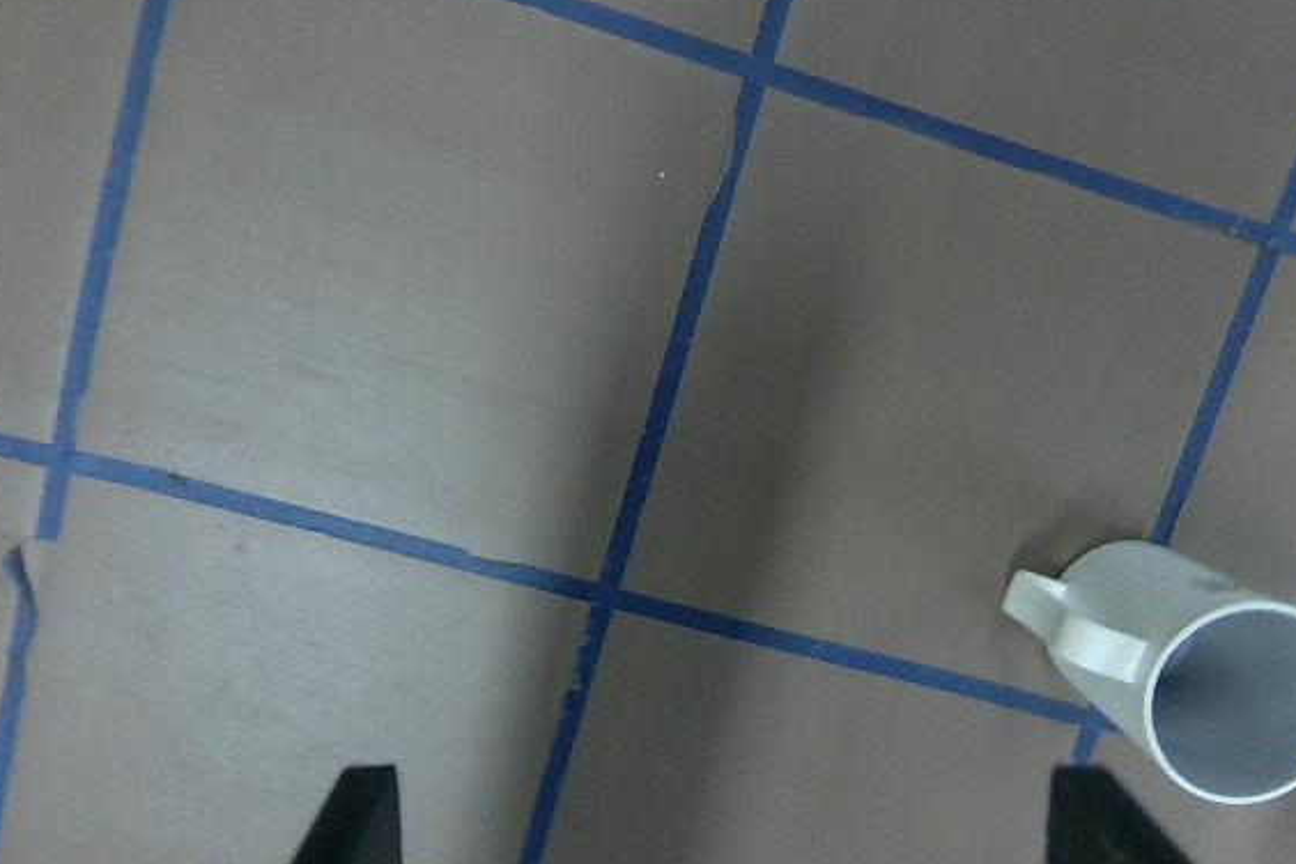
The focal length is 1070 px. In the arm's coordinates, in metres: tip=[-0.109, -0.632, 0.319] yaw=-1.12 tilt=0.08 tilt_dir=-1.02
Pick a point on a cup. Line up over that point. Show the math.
Cup: at (1216, 676)
Spot straight below the gripper: (612, 466)
Error right in the picture ≈ 0.265 m
Error up in the picture ≈ -0.097 m
Picture right, in the arm's axes = (cos(yaw), sin(yaw)) = (cos(-1.12), sin(-1.12)) = (0.436, -0.900)
Picture up, in the arm's axes = (-sin(yaw), cos(yaw)) = (0.900, 0.436)
Move = error right * picture right + error up * picture up = 0.265 * (0.436, -0.900) + (-0.097) * (0.900, 0.436) = (0.028, -0.281) m
Target = tip + move = (-0.109, -0.632) + (0.028, -0.281) = (-0.081, -0.913) m
Length of the move = sqrt(0.028^2 + (-0.281)^2) = 0.282 m
Lined up to begin with (within 0.02 m)? 0.282 >= 0.02, so no
